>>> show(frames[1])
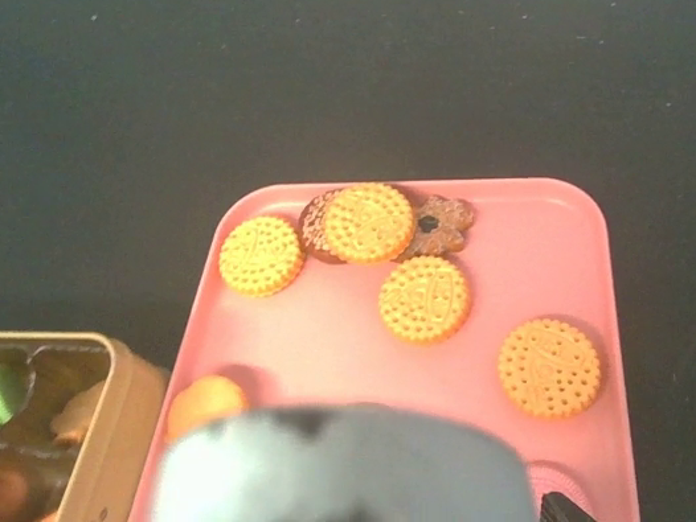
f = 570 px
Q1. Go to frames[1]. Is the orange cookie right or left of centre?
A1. right

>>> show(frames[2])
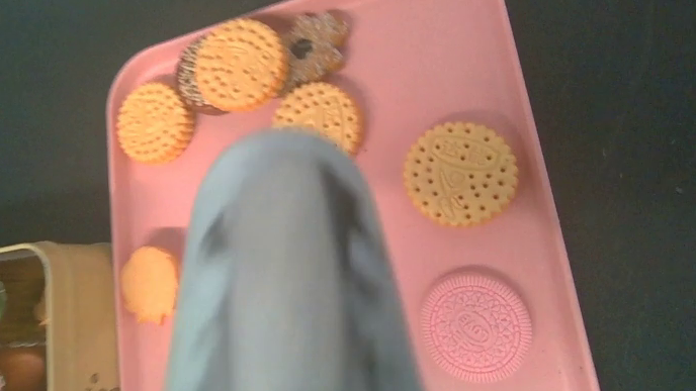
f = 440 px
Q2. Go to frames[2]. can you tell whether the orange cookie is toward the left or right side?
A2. right

